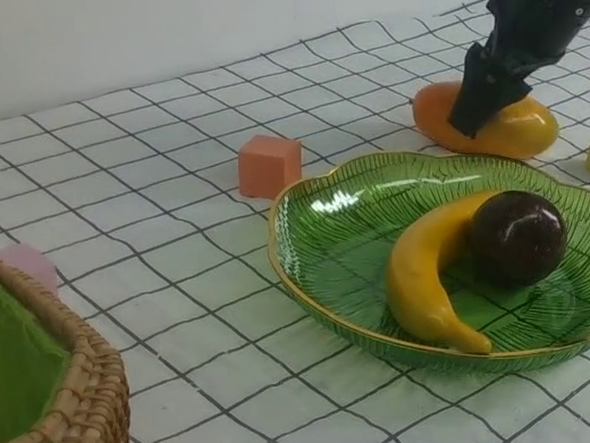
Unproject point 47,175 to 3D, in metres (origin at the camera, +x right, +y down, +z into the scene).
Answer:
(-0.173, -0.032, 0.763)

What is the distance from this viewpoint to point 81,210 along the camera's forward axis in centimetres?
71.8

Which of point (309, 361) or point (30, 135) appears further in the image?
point (30, 135)

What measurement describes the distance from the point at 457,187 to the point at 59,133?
313 millimetres

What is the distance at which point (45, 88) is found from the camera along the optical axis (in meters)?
0.849

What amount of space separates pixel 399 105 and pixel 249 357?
1.233ft

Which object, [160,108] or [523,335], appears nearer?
[523,335]

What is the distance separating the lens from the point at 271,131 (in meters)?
0.837

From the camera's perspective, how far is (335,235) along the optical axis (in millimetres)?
680

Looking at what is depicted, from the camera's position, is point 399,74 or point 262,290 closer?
point 262,290

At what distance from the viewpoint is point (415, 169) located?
718 mm

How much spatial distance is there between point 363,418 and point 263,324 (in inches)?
3.97

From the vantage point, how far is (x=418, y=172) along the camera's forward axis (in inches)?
28.25

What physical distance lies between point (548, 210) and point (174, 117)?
351 millimetres

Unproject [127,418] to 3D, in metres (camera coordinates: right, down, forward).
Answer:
(-0.062, 0.075, 0.400)

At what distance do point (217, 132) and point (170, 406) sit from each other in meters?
0.331

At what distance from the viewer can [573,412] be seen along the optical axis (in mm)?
539

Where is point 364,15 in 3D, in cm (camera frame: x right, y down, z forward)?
(6.9, -20.4, 101.7)

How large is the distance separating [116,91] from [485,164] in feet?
1.104

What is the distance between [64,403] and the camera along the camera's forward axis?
367mm

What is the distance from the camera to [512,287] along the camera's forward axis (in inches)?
24.87
